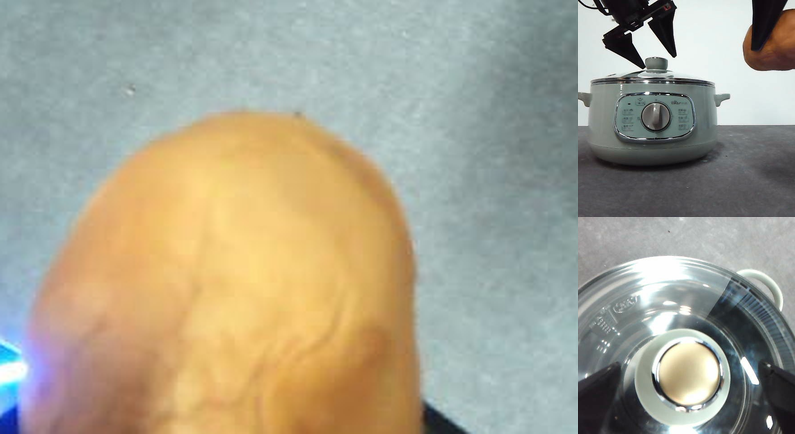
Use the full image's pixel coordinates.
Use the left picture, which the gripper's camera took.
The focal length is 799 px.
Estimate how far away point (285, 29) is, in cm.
27.7
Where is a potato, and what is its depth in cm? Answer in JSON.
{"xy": [223, 290], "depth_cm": 8.7}
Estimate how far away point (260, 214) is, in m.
0.091
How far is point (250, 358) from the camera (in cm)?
8.6
